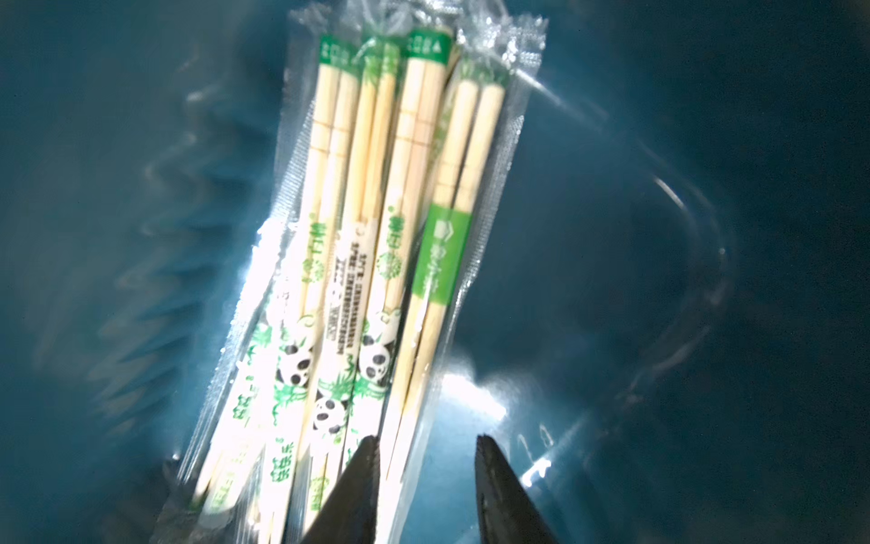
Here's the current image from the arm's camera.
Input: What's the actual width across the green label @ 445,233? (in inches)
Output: The green label @ 445,233: about 0.5 inches.
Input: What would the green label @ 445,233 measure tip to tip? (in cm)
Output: I make the green label @ 445,233 about 2.6 centimeters.
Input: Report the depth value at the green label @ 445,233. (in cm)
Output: Its depth is about 8.6 centimeters.
